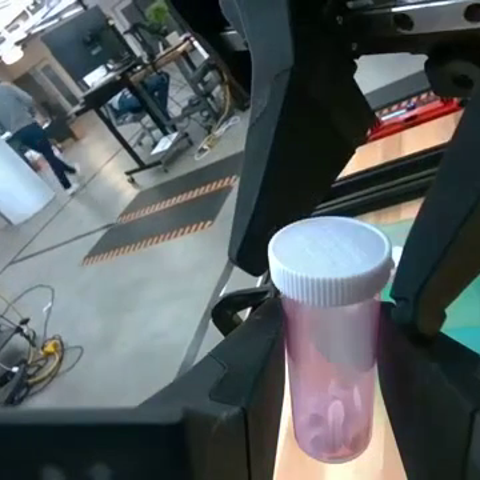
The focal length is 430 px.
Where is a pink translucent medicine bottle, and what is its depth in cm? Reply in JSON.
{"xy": [328, 360], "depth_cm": 9.4}
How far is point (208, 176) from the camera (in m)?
3.445
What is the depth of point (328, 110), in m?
0.128
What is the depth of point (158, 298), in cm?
242.5
